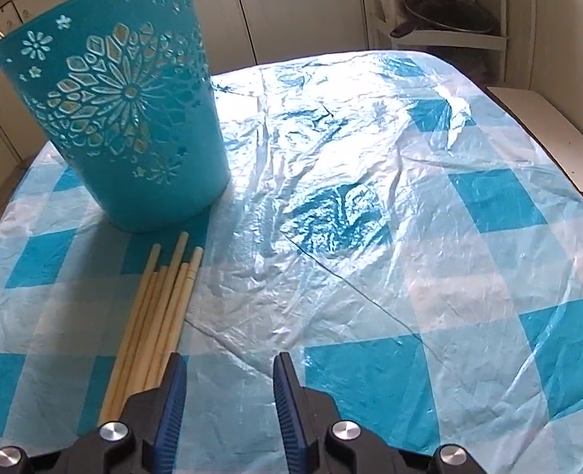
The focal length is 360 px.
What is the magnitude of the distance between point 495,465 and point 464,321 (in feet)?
0.23

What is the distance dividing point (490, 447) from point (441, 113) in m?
0.27

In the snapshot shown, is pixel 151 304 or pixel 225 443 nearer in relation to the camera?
pixel 225 443

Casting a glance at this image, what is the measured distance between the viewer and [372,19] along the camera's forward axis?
0.95m

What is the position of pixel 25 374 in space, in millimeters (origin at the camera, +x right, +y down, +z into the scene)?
(-156, 79, 156)

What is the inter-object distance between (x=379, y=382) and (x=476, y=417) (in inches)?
1.89

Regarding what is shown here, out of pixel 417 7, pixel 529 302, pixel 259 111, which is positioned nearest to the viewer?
pixel 529 302

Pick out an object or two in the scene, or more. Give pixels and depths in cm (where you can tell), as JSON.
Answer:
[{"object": "low bench", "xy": [560, 151]}, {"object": "teal cut-out bucket", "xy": [121, 122], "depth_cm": 16.5}, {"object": "blue-and-white checked tablecloth", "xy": [462, 267], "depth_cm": 18.0}]

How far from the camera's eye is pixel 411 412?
0.430 feet

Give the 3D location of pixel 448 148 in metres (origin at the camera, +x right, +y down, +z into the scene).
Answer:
(0.124, -0.071, 0.255)

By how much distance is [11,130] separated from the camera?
3.728 feet

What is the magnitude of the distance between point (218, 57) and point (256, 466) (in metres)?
1.20

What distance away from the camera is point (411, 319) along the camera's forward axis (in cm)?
16.3

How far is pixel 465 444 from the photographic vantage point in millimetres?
116

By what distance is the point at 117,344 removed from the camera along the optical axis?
169 mm

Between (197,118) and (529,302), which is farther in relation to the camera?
(197,118)

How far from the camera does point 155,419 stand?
0.08 meters

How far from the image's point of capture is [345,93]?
1.097 ft
